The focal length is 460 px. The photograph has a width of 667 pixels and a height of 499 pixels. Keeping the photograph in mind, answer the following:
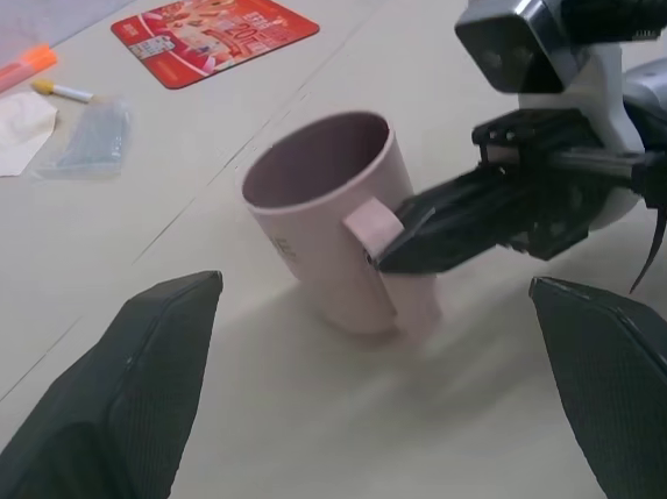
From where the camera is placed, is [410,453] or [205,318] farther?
[410,453]

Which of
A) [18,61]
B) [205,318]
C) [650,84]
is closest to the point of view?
[205,318]

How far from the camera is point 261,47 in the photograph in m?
0.548

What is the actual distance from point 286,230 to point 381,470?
11.8 cm

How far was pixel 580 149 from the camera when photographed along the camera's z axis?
7.02 inches

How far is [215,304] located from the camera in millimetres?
101

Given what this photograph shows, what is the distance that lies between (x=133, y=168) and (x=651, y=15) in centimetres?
39.0

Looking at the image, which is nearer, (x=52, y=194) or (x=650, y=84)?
(x=650, y=84)

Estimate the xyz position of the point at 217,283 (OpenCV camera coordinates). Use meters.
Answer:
(-0.026, 0.007, 0.102)

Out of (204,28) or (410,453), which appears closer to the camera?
(410,453)

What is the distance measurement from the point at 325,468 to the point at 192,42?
1.794 ft

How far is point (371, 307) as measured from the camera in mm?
233

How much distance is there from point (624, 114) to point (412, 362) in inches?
5.90

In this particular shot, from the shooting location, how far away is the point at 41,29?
624 mm

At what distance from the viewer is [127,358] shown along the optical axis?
64mm

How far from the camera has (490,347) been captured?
0.241m

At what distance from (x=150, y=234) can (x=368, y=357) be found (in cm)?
20.0

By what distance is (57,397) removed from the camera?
6.0 centimetres

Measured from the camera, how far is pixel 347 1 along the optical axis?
0.612 meters

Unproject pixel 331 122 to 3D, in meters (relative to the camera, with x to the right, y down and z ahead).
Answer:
(-0.001, -0.065, 0.238)

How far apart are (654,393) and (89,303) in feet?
1.076

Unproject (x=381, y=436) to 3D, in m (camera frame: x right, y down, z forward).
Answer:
(0.023, 0.091, 0.219)

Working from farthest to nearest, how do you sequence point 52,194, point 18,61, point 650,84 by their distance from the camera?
point 18,61
point 52,194
point 650,84
